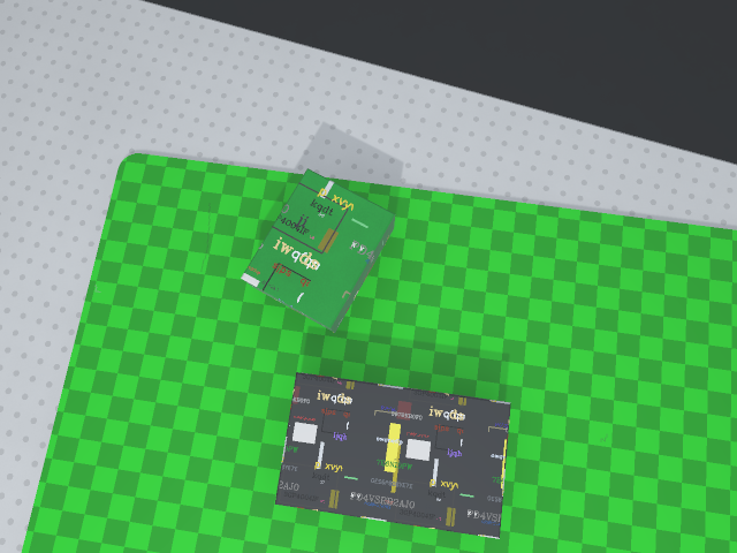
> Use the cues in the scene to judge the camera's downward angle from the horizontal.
79 degrees
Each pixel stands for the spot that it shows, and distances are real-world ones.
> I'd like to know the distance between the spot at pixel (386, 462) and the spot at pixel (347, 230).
11.5 cm
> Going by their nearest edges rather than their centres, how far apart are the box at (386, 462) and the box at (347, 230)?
2.3 cm
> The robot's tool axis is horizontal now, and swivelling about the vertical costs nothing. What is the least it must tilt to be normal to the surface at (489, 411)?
90 degrees
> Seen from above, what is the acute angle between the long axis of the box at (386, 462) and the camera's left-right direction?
8 degrees
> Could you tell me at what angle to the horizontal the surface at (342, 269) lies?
0 degrees
